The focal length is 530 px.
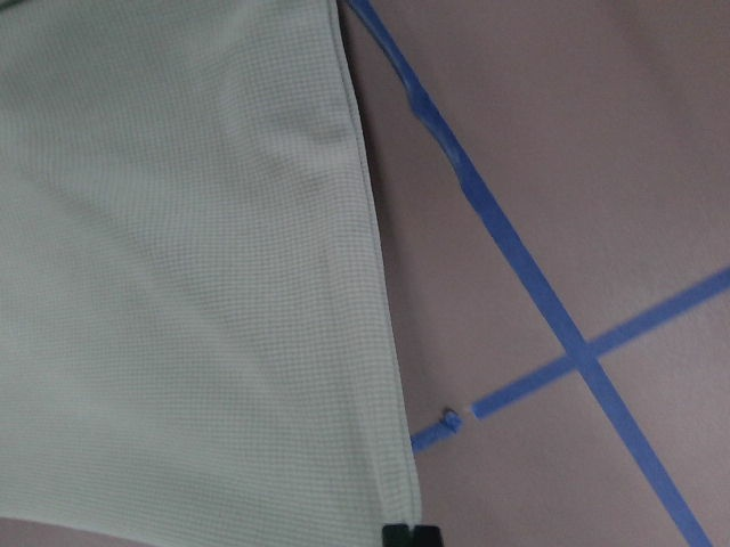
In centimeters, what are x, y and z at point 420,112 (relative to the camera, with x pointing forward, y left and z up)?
(22.4, -2.3, 6.8)

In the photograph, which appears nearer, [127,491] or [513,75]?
[513,75]

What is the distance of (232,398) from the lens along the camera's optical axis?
23.1cm

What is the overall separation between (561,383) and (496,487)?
0.067 meters

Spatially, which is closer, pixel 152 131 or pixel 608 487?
pixel 152 131

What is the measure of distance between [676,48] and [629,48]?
1.8cm

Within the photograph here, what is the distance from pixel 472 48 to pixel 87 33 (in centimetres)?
16.4

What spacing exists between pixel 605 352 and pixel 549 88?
0.123 metres

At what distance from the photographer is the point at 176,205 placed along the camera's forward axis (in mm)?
238

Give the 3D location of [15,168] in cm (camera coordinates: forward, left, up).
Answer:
(24.5, 16.4, 4.8)

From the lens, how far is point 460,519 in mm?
282

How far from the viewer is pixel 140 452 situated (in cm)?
25.2

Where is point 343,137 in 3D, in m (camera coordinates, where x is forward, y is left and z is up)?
(0.219, 0.009, 0.056)

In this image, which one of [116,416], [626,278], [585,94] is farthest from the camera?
[116,416]

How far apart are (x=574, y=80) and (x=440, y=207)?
2.93 inches

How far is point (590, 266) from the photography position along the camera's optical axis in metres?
0.236

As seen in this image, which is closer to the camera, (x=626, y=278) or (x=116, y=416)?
(x=626, y=278)

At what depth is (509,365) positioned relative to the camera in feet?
0.833

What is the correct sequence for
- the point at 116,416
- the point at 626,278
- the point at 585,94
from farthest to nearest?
1. the point at 116,416
2. the point at 626,278
3. the point at 585,94

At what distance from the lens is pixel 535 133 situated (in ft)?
0.728

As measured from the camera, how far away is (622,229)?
230 millimetres

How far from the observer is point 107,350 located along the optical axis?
0.256 m

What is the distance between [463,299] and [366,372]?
7.8 centimetres
